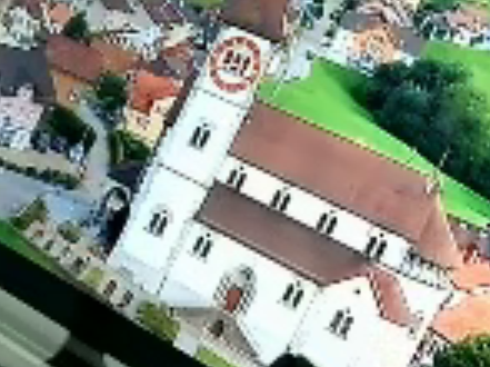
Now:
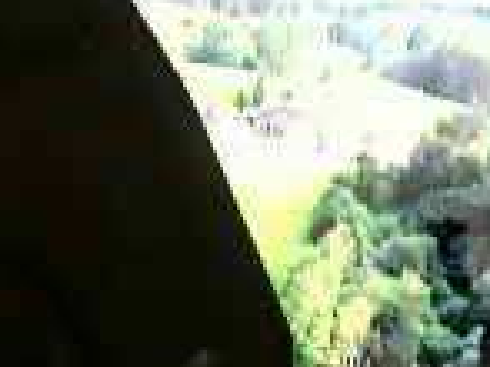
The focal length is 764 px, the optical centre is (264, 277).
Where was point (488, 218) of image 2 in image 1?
out of view
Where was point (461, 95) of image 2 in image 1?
out of view
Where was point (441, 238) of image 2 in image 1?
out of view
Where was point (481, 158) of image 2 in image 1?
out of view
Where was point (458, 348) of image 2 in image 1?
out of view
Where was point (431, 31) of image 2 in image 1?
out of view
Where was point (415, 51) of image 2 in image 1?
out of view
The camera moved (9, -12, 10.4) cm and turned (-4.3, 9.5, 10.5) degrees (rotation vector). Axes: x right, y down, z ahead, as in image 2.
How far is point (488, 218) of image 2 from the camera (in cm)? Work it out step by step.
Match in image 1: out of view, so can't triangulate
Estimated depth ≈ 38.0 cm
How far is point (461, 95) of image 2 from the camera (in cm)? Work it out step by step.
Match in image 1: out of view, so can't triangulate
Estimated depth ≈ 38.0 cm
